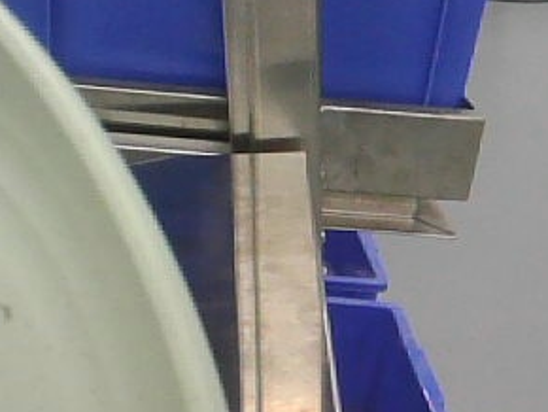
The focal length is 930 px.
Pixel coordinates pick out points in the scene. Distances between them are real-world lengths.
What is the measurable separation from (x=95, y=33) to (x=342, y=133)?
0.194 m

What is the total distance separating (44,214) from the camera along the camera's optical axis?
13.5cm

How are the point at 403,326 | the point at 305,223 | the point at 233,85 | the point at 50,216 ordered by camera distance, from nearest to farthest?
the point at 50,216, the point at 305,223, the point at 233,85, the point at 403,326

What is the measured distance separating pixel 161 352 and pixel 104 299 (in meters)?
0.013

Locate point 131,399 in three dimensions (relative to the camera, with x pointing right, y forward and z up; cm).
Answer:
(-2.0, 13.2, -2.8)

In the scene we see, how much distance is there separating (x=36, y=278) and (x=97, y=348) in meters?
0.015

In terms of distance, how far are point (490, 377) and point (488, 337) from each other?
12.3 centimetres

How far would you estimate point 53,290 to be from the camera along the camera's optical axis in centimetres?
13.9

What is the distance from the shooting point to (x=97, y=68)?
690 mm

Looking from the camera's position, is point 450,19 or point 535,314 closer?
point 450,19

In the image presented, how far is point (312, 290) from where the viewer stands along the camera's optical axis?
45.8 centimetres

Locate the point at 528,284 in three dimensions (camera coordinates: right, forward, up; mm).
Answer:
(496, 1845, -155)

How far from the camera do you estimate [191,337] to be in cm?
10.9

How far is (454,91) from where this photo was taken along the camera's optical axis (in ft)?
2.295

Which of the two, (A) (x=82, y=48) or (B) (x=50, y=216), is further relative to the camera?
(A) (x=82, y=48)

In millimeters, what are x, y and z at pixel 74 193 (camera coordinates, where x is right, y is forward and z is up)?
(-27, 127, 2)

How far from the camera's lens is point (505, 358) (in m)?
1.586

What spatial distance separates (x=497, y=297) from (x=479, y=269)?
0.130 metres

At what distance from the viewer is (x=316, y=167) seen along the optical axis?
63.7 cm

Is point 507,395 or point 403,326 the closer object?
point 403,326

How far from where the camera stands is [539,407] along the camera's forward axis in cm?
144.8

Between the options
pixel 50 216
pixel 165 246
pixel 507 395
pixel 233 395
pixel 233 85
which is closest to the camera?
pixel 165 246
